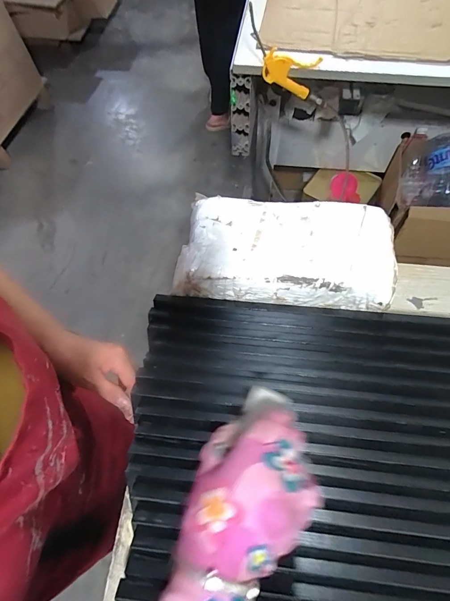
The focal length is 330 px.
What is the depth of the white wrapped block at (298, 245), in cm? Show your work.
Edge pixels: (181, 248), (397, 267)
Actual size ≈ 25.7 cm
Size in pixels = √((397 - 181)² + (267 - 248)²) = 217 px
Distance = focal length · actual size / size in pixels = 330 · 25.7 / 217 = 39.1 cm
